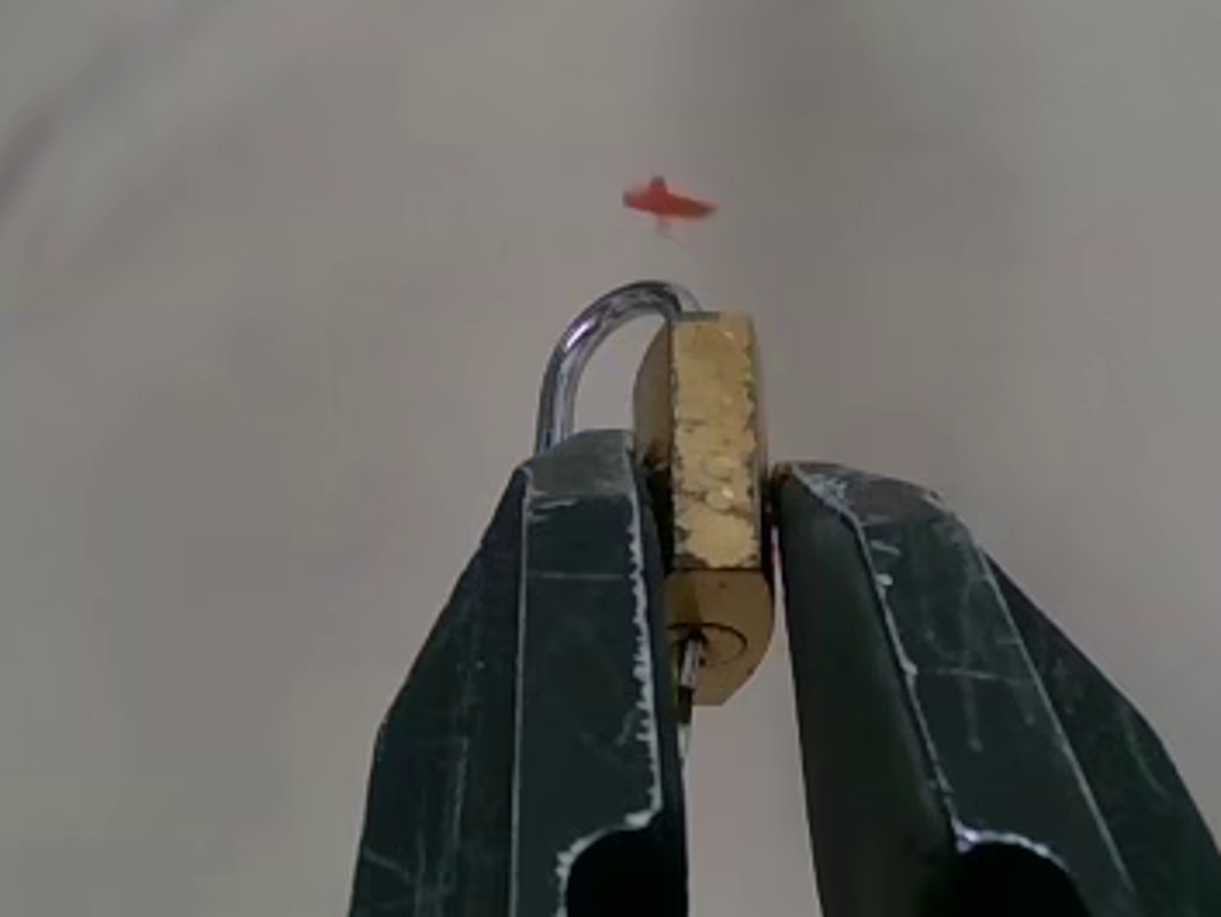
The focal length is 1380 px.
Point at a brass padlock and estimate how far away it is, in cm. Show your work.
Position in the image: (696, 410)
Opposite edges: (687, 312), (726, 697)
Size in the image = sqrt((726 - 687)**2 + (697 - 312)**2) = 387 px
Real size ~ 3.1 cm
Distance from the camera = focal length * real size / size in the image = 1380 * 3.1 / 387 = 11.1 cm
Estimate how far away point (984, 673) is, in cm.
7.1
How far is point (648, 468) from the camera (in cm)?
10.2
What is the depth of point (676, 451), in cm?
10.0
